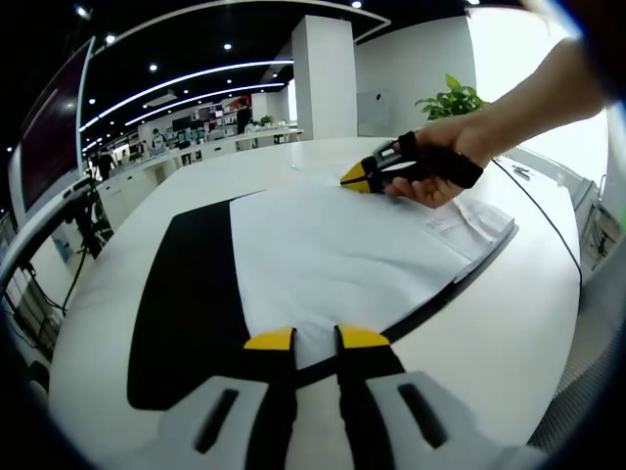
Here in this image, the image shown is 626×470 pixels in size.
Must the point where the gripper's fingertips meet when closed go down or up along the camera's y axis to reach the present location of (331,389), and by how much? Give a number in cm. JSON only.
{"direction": "down", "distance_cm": 2.7}

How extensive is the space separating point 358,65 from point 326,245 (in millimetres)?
4315

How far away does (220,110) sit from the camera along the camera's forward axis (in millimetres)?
3969

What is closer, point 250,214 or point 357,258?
point 357,258

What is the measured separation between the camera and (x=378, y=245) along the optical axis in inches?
7.36

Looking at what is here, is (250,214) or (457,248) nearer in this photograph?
(457,248)

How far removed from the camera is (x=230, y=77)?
4.53 meters

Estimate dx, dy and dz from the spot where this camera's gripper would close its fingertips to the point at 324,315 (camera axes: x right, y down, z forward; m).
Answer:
(0.002, -0.004, 0.015)

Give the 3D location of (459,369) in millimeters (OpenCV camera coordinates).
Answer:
(90, 84, 84)

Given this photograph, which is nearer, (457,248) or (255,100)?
(457,248)

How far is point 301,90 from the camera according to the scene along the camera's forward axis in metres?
2.48

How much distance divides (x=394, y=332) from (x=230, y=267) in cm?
15.2

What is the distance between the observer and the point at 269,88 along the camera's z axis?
5454mm

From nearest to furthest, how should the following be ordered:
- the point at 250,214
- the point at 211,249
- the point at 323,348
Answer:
the point at 323,348 → the point at 211,249 → the point at 250,214

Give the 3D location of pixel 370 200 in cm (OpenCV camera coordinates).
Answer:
(7.4, -4.7, 26.9)

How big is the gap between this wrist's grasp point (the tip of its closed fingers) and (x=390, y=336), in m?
0.05

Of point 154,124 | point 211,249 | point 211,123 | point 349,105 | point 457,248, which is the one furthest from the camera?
point 154,124

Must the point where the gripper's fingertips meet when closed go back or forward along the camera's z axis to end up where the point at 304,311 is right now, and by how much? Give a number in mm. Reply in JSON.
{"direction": "forward", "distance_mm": 19}

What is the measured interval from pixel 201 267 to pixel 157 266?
0.221 feet

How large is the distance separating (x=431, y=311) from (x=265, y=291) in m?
0.13

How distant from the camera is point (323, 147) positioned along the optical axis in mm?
779

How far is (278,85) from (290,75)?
1.728ft

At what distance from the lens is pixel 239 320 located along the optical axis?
5.21 inches

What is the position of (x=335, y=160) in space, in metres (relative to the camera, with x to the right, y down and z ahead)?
(0.055, -0.209, 0.549)

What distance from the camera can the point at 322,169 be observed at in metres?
0.46

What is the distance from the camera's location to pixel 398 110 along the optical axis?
2.56 metres

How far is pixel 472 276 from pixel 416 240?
0.228 ft
